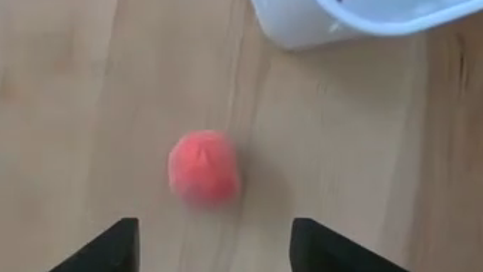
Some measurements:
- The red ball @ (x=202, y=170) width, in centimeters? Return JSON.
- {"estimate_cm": 2.9}
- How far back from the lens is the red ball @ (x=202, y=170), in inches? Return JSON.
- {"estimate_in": 7.4}
